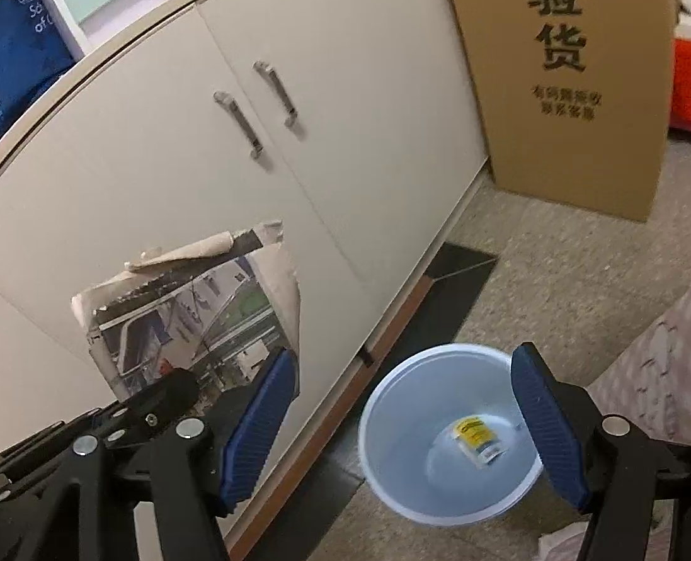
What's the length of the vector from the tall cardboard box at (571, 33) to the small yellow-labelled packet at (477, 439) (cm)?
75.4 cm
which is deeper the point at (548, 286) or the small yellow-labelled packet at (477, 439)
the point at (548, 286)
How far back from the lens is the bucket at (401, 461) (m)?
0.574 m
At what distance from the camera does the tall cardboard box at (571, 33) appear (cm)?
51.2 cm
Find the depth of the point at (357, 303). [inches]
29.2 in
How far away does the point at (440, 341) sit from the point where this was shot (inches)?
31.9 in
